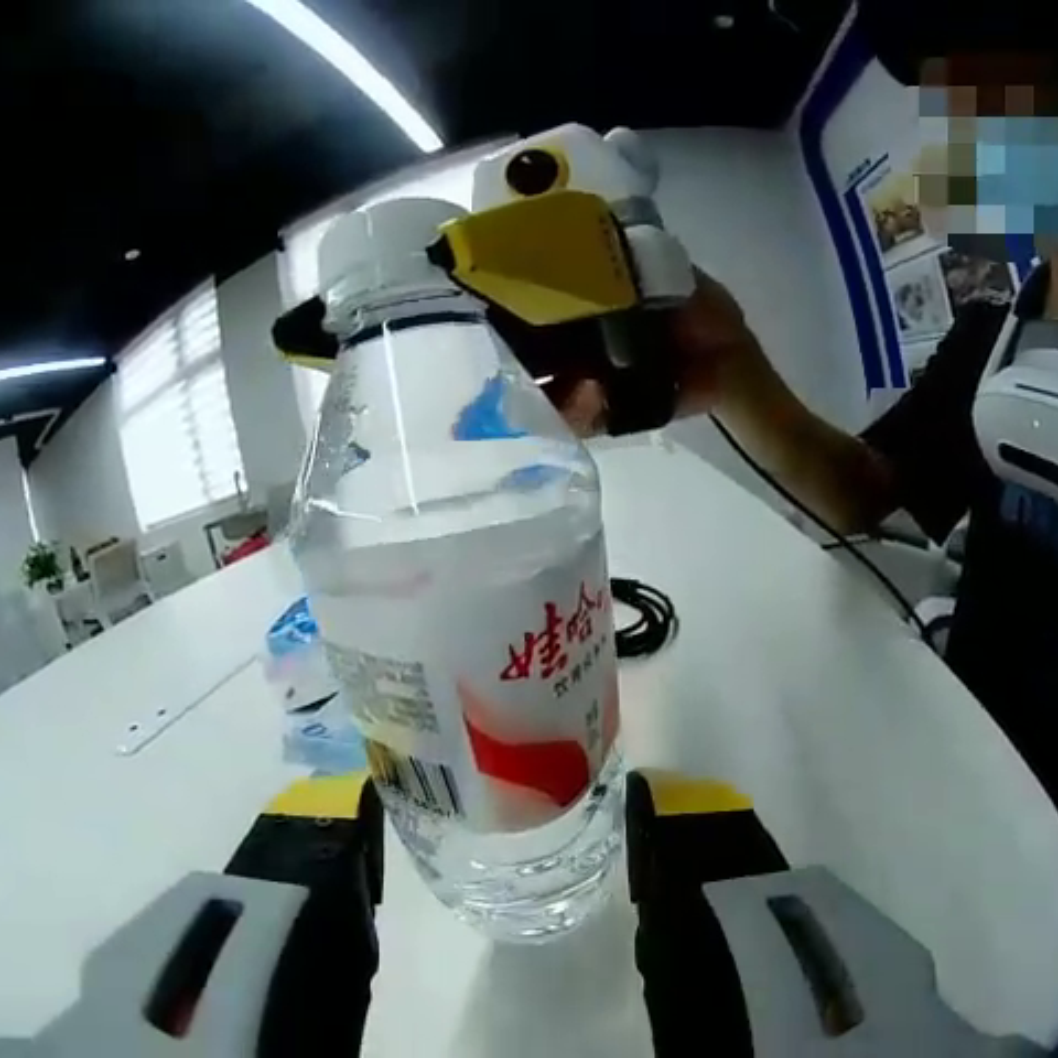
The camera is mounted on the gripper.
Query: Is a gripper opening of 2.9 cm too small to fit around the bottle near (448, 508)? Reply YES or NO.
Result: YES.
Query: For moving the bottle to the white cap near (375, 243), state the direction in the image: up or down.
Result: up
